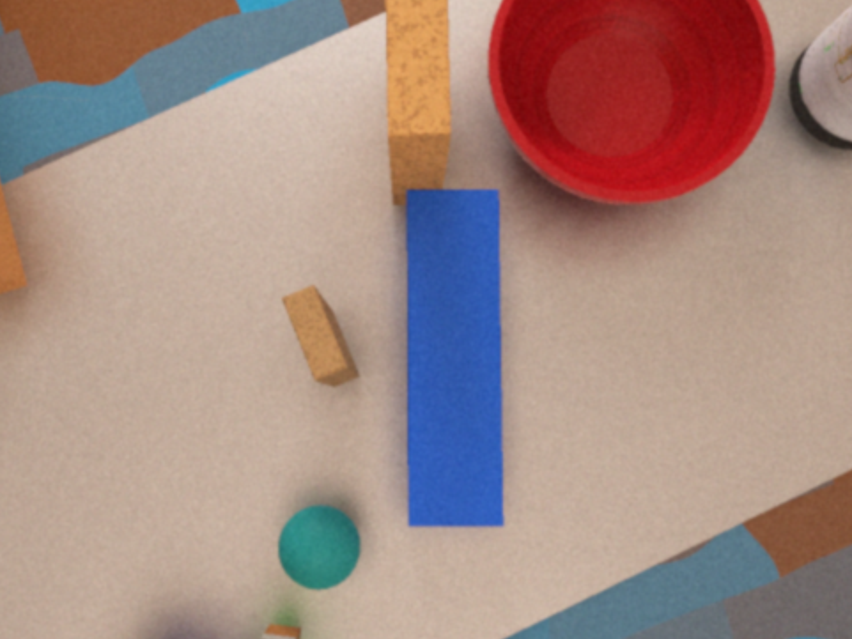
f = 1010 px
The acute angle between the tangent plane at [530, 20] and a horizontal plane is 58°.
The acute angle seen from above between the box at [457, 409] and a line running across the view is 90°.
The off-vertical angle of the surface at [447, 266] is 90°.
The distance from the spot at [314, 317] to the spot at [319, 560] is 0.128 m.
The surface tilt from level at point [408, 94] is 0°.
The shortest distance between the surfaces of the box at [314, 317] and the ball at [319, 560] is 0.058 m.
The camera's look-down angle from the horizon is 85°.
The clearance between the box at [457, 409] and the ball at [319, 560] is 0.025 m.
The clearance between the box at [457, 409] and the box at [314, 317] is 0.024 m.
